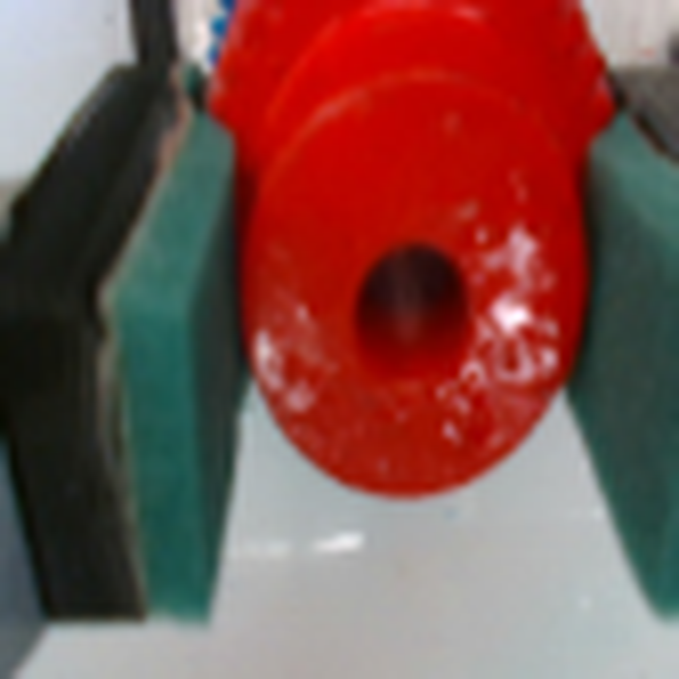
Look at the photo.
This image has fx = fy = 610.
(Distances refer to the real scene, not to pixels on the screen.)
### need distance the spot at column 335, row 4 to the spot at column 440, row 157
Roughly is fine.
Around 37 mm

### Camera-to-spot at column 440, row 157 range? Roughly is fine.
Around 93 mm

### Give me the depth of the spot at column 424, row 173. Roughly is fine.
Around 94 mm

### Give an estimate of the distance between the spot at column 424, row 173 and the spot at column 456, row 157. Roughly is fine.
Around 6 mm

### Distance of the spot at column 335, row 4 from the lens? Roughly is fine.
Around 101 mm

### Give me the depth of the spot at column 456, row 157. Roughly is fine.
Around 94 mm

